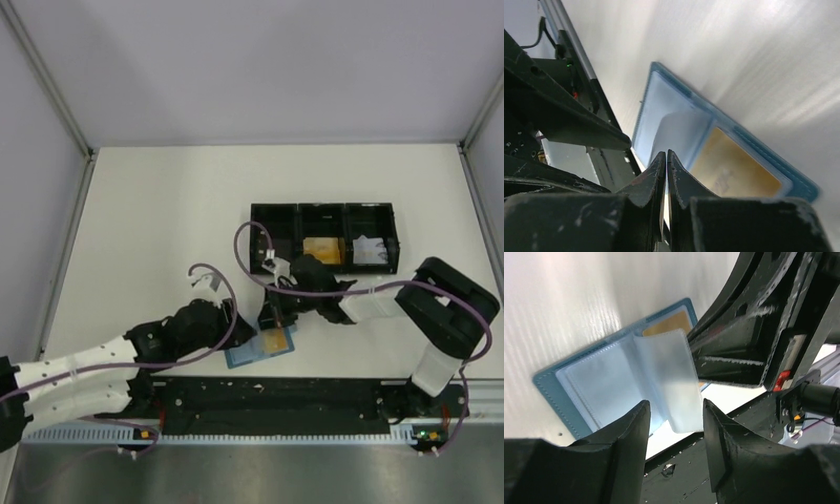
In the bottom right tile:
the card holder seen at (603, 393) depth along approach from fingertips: 17 mm
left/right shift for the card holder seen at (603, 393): 60 mm to the left
